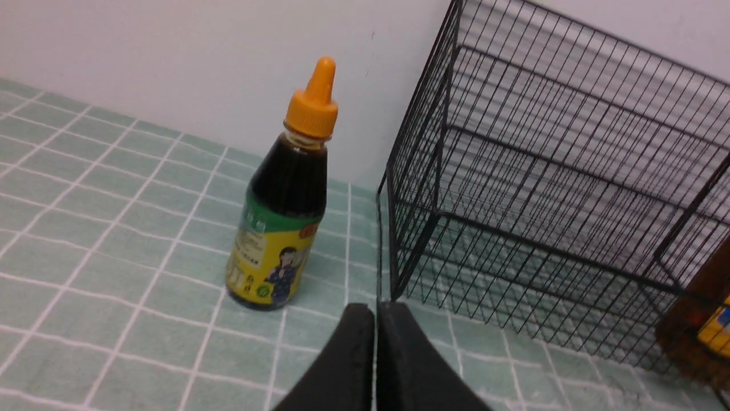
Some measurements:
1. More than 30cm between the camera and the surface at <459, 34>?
yes
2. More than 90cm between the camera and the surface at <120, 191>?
no
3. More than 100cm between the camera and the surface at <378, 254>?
no
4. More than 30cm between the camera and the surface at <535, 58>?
yes
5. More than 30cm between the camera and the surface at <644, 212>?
yes
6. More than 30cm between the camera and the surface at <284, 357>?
yes
